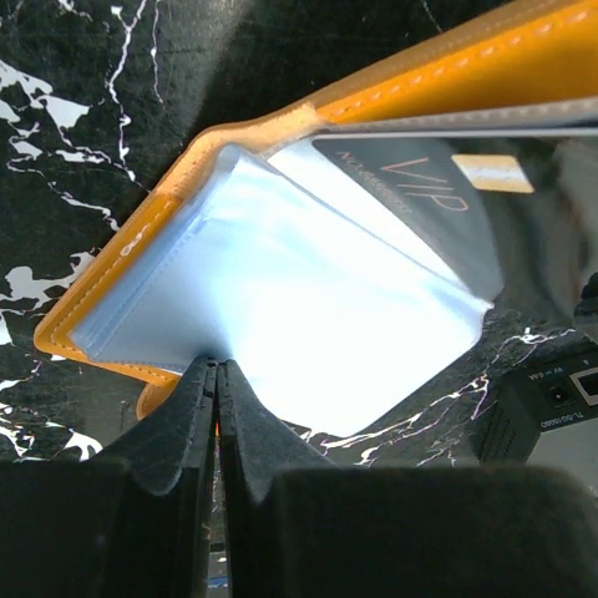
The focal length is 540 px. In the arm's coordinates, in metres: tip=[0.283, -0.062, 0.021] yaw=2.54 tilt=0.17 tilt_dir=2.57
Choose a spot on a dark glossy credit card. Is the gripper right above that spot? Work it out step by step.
Dark glossy credit card: at (440, 187)
Spot straight below the gripper: (210, 344)
Offset right in the image ≈ 0.040 m
Offset up in the image ≈ 0.066 m
Image right, in the arm's axes = (cos(yaw), sin(yaw)) = (cos(2.54), sin(2.54)) = (-0.824, 0.566)
Image up, in the arm's axes = (-sin(yaw), cos(yaw)) = (-0.566, -0.824)
Move = offset right · image right + offset up · image up = 0.040 · (-0.824, 0.566) + 0.066 · (-0.566, -0.824) = (-0.070, -0.032) m
Goal = tip + move = (0.283, -0.062) + (-0.070, -0.032) = (0.213, -0.094) m
Length of the move = √((-0.070)² + (-0.032)²) = 0.077 m
Lined up (within 0.02 m)? 0.077 ≥ 0.02, so no
